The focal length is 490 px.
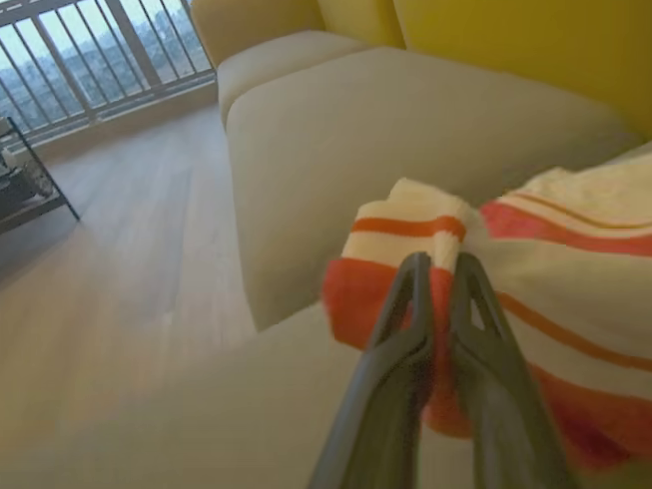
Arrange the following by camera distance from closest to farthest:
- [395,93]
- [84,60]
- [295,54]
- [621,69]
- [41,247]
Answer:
[621,69] → [395,93] → [295,54] → [41,247] → [84,60]

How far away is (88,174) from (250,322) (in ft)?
6.202

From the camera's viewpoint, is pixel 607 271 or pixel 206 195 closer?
pixel 607 271

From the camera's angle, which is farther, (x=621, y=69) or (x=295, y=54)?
(x=295, y=54)

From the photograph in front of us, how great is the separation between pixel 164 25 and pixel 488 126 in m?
3.056

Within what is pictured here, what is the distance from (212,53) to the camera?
2467 mm

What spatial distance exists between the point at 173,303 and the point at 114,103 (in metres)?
2.470

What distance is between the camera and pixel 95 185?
2443 mm

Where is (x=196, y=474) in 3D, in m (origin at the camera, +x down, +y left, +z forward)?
(0.133, 0.073, 0.319)

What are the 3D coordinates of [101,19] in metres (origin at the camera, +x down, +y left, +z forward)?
(-1.357, 1.340, 3.101)

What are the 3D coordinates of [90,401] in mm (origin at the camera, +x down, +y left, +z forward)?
(308, 459, 1115)

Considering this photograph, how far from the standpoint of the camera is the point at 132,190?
2212 mm

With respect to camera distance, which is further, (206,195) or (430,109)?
(206,195)

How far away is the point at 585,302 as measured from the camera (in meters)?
0.127

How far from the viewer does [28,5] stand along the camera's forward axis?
3.006 metres

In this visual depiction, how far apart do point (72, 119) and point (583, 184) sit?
3.575 meters

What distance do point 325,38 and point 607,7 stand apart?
4.609ft

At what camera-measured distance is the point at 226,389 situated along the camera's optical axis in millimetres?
377

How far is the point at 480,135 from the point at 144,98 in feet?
10.256

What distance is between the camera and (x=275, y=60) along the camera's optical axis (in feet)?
5.589

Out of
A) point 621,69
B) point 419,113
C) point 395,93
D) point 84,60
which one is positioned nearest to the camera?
point 621,69

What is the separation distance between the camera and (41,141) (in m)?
3.324

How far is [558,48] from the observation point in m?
0.710
